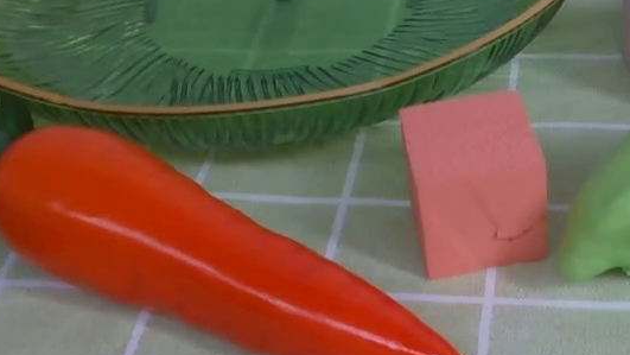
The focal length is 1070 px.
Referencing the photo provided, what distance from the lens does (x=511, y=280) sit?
0.297 meters

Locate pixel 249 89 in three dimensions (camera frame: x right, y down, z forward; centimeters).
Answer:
(-2.3, -3.1, 38.4)

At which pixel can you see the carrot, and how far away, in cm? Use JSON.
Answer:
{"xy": [214, 254], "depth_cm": 28.6}

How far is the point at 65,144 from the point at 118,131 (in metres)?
0.028

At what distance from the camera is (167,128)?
0.325 m

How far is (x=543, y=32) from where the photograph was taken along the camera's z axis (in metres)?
0.388

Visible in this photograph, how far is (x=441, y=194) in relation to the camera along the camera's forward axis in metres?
0.284

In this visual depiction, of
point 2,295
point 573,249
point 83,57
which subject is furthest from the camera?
point 83,57

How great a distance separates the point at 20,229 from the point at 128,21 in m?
0.143

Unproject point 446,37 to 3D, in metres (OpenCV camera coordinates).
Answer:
(0.048, -0.051, 0.391)

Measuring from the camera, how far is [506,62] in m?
0.350

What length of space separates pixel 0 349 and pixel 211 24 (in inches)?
6.41

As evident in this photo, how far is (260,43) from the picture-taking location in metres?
0.407

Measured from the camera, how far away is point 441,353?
0.266 meters

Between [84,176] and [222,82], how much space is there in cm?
9.8

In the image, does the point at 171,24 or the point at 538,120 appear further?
the point at 171,24

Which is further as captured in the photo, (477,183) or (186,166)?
(186,166)

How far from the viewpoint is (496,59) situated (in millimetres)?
340
